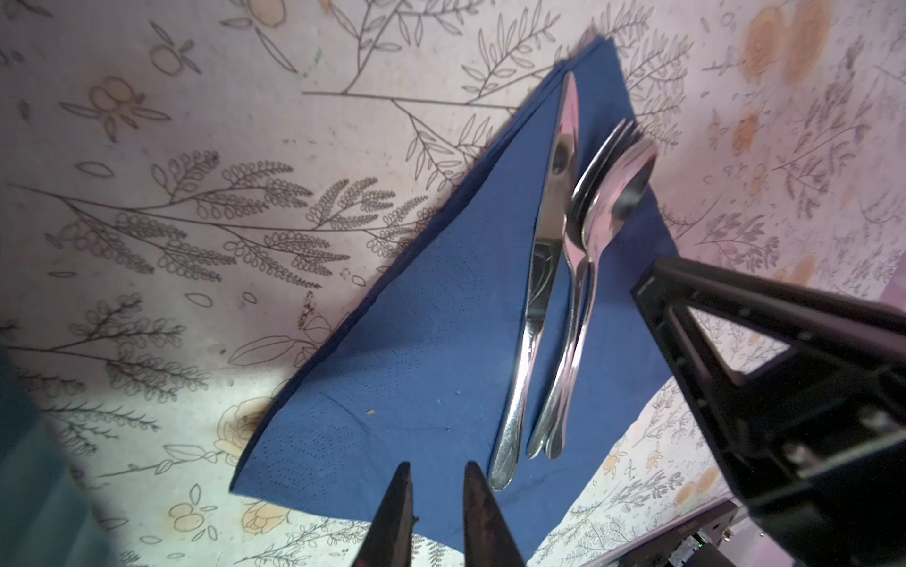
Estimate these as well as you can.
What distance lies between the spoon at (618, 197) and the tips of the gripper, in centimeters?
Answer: 12.6 centimeters
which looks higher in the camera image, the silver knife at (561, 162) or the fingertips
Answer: The silver knife at (561, 162)
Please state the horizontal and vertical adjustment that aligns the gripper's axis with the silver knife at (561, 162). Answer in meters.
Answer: Right: 0.051 meters; up: 0.076 meters
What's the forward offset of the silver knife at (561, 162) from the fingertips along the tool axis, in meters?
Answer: 0.075 meters
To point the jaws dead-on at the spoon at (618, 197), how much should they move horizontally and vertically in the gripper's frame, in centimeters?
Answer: Right: 7.8 centimeters; up: 6.3 centimeters
